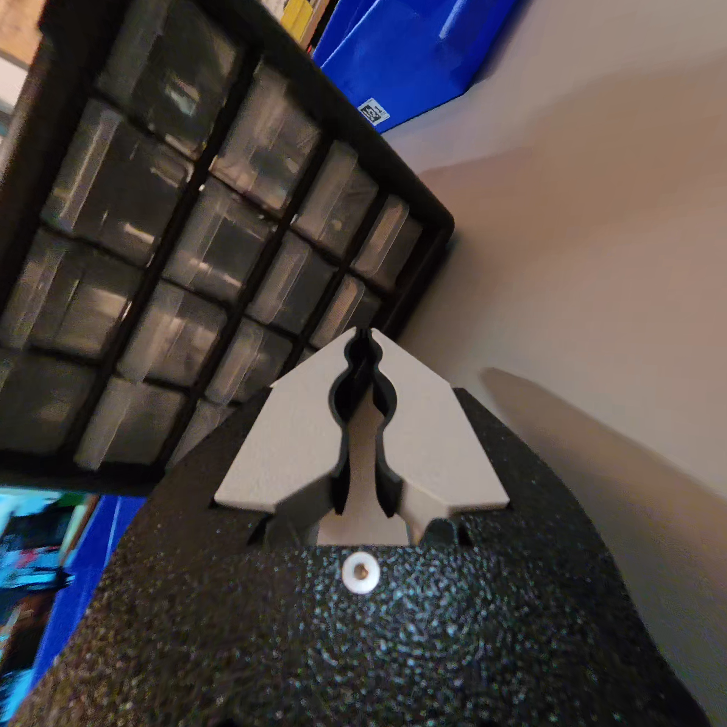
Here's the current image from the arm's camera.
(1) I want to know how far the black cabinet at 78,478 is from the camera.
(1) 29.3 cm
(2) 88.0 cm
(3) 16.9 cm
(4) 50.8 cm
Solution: (3) 16.9 cm
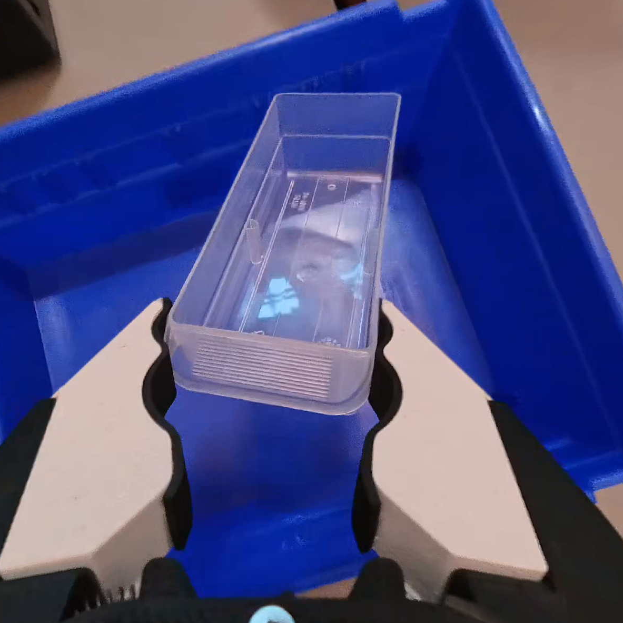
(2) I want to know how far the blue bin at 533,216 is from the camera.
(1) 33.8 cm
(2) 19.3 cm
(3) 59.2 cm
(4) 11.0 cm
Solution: (2) 19.3 cm
